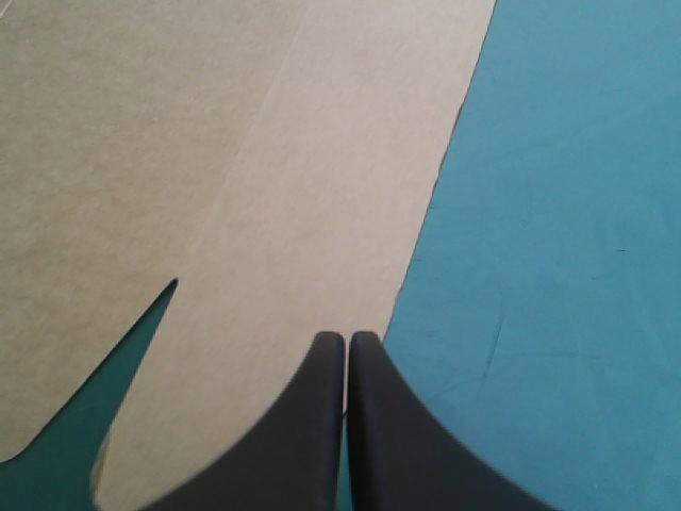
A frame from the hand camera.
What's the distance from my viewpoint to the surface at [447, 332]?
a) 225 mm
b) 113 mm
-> a) 225 mm
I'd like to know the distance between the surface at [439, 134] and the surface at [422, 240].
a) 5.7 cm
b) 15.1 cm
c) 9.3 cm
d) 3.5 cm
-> a) 5.7 cm
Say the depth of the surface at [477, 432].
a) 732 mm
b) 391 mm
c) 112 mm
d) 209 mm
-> d) 209 mm
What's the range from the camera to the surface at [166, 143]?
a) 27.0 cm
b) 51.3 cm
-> a) 27.0 cm
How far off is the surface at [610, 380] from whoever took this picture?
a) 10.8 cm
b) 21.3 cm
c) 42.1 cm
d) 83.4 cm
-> b) 21.3 cm
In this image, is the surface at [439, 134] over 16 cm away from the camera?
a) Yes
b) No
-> a) Yes
